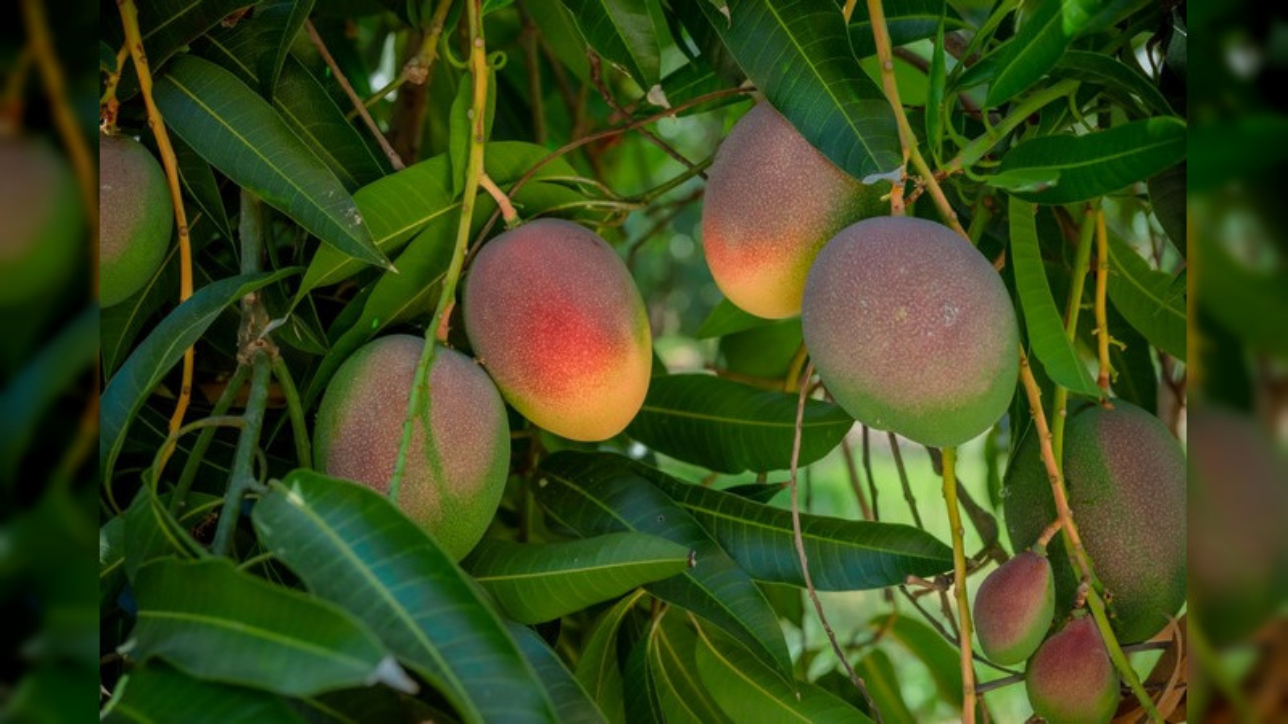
need width of the branch near (x=353, y=97)
Measure in centimetres. Return JSON. Answer: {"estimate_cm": 0.4}
Wider than 3.5 centimeters? I mean the purple-tinged mango near (x=1113, y=510). Return JSON. Answer: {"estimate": true}
Is the width of the unripe small mango near (x=912, y=330) above 10 centimeters? Return JSON. Answer: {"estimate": false}
which is nearer, the branch near (x=353, y=97) or the unripe small mango near (x=912, y=330)
Return JSON. Answer: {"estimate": "unripe small mango"}
Distance between the purple-tinged mango near (x=1113, y=510) and the branch near (x=353, y=97) please
Measure in centimetres. Return JSON. Answer: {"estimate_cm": 40.4}
Looking at this photo, what's the depth of the drooping leaf near (x=818, y=533), in centimetres? Return JSON. Answer: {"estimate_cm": 92.4}
